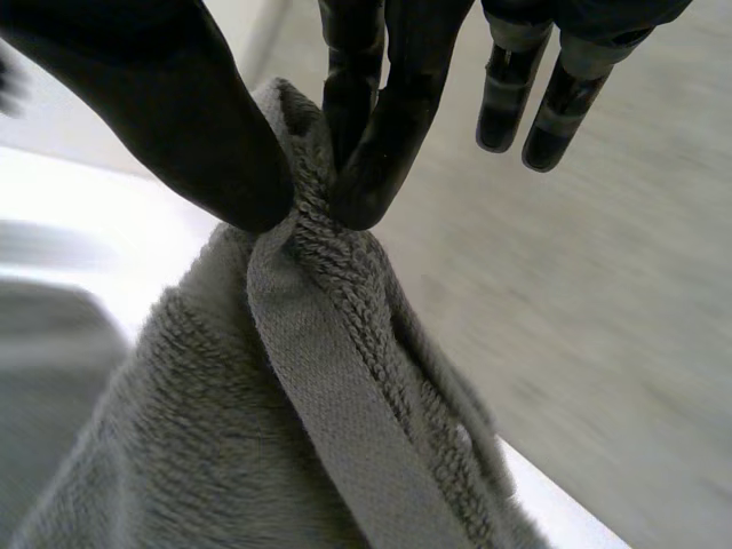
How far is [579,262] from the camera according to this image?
0.542 m

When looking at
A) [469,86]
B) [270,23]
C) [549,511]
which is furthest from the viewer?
[270,23]

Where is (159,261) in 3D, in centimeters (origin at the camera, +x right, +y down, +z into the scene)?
(-25.8, -1.2, 57.2)

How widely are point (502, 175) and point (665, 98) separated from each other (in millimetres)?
195

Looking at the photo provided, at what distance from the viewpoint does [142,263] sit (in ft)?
1.787

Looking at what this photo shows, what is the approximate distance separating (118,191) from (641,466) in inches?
32.42

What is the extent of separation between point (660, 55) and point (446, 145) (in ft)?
0.891

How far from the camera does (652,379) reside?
489 millimetres

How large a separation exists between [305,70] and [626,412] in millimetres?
764

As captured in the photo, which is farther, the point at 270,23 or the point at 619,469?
the point at 270,23

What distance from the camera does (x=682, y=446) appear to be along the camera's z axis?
469 millimetres

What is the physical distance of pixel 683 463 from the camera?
18.42 inches

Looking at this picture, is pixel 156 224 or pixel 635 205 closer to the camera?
pixel 635 205

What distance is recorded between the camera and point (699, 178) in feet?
1.559

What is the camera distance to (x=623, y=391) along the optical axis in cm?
50.4

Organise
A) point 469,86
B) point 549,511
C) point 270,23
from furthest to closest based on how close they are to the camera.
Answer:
point 270,23, point 469,86, point 549,511

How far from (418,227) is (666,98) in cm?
33.9

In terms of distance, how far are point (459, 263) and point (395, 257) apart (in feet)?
0.359

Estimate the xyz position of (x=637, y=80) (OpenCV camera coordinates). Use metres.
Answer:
(0.319, -0.220, 0.517)

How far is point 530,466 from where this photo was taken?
54.9cm

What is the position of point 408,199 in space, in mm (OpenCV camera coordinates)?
(72, -109, 694)

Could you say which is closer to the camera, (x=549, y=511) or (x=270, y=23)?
(x=549, y=511)

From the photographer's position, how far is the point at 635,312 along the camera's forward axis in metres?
0.503
